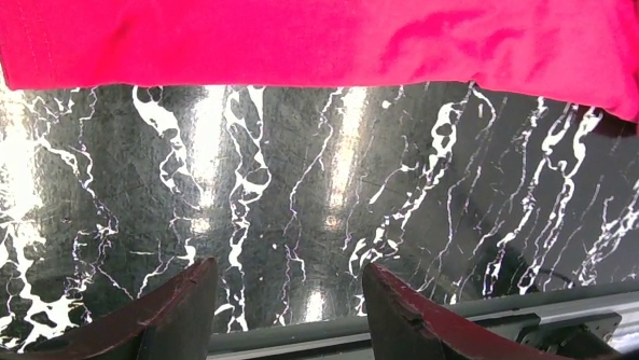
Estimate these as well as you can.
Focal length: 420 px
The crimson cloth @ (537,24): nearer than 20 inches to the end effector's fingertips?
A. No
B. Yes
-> B
